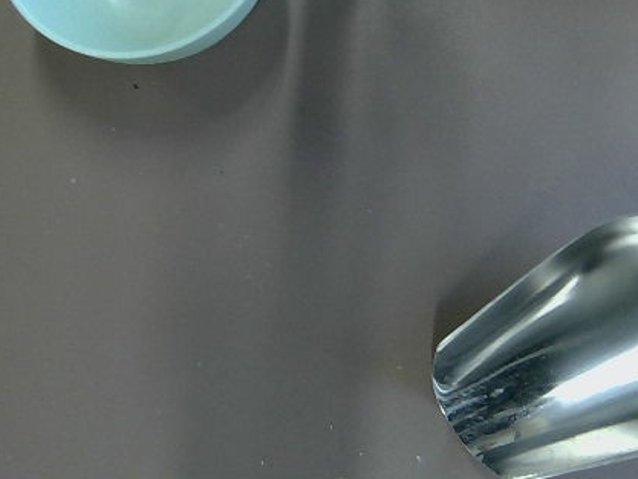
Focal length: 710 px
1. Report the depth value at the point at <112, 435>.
Close to 14 in.
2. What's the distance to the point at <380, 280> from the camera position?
Roughly 14 in.
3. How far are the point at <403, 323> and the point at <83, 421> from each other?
~7 in
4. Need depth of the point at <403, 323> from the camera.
It's roughly 14 in from the lens.
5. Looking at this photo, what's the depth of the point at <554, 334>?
Maybe 12 in.
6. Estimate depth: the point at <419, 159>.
14 in or so.
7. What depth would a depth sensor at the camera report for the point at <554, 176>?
Roughly 13 in from the viewpoint.
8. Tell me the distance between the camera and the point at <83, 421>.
It's 14 in away.
